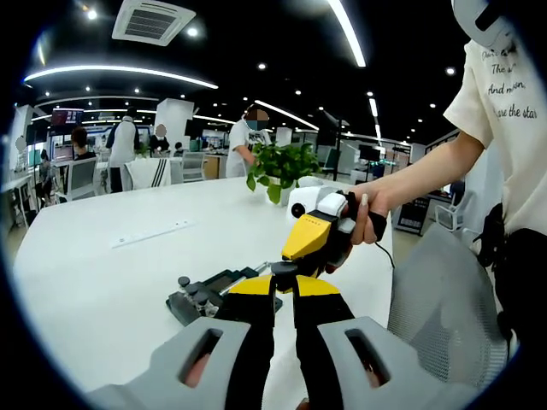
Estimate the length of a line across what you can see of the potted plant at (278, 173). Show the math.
Physical span ≈ 27.3 cm
Edge pixels: (249, 173), (310, 174)
Span in pixels = √((310 - 249)² + (174 - 173)²) = 61 px
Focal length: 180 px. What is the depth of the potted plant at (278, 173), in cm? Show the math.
Depth = focal length · physical span / span in pixels = 180 · 27.3 / 61 = 80.6 cm
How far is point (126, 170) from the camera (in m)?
0.760
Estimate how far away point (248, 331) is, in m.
0.054
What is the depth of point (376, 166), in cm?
445.8
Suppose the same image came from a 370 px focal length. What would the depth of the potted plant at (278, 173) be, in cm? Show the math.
Depth = focal length · physical span / span in pixels = 370 · 27.3 / 61 = 165.6 cm
